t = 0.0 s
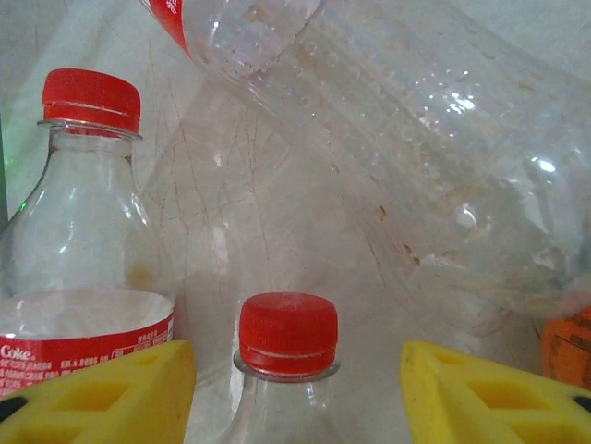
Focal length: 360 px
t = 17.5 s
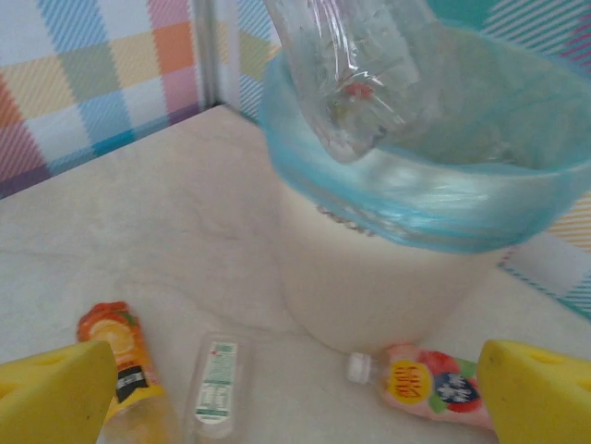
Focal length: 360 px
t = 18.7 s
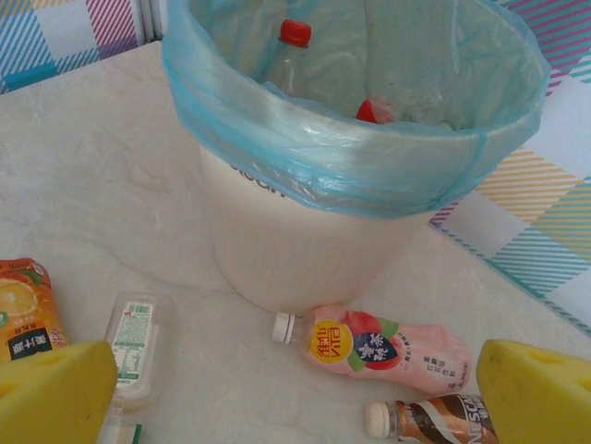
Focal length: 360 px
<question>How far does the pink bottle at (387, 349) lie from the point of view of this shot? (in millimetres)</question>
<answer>~369 mm.</answer>
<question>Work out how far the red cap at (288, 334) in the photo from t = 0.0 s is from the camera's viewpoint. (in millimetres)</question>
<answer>~99 mm.</answer>
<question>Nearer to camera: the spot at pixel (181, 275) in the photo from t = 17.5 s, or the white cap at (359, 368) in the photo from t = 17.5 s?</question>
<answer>The white cap at (359, 368) in the photo from t = 17.5 s.</answer>
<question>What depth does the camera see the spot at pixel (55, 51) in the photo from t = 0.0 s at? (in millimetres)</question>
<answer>~169 mm.</answer>
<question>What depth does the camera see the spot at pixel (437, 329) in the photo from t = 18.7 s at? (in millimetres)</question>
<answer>~395 mm.</answer>
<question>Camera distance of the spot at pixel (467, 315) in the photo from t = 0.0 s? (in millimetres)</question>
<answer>~127 mm.</answer>
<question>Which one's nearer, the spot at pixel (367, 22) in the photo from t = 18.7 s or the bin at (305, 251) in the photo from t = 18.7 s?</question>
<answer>The bin at (305, 251) in the photo from t = 18.7 s.</answer>
